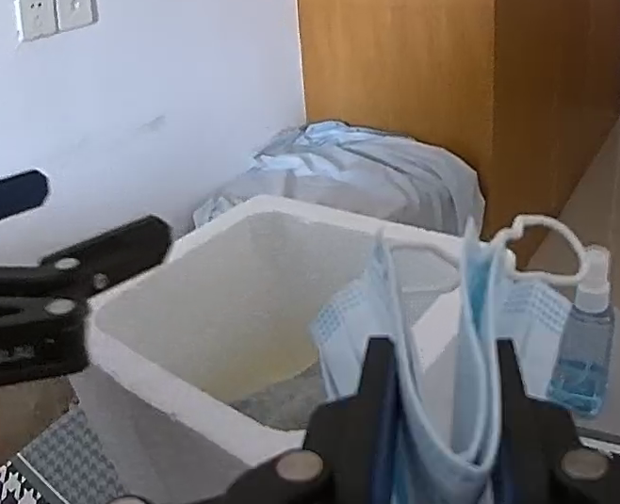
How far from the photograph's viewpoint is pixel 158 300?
30.4cm

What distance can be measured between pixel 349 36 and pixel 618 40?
2.151 m

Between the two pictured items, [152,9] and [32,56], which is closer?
[32,56]

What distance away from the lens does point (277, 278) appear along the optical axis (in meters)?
0.364

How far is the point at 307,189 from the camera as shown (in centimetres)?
135.3

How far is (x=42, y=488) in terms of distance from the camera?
1.217 ft

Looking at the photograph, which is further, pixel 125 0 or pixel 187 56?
pixel 187 56

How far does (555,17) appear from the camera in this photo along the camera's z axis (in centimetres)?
162.4

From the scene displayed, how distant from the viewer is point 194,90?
4.315ft

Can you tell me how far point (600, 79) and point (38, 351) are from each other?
9.213ft

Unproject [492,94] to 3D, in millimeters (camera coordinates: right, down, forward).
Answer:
(430, -378, 1298)

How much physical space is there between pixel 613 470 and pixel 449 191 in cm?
129.9

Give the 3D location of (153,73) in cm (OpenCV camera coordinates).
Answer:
(-36.1, -38.1, 120.9)

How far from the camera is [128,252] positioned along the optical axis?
186 millimetres

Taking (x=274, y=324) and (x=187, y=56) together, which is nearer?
(x=274, y=324)

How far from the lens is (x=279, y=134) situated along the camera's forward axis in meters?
1.597

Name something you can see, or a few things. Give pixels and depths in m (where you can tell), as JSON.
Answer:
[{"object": "folded blue face mask", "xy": [454, 395]}, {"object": "small blue spray bottle", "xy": [586, 336], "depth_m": 0.341}, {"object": "box", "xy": [155, 346], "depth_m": 0.305}]
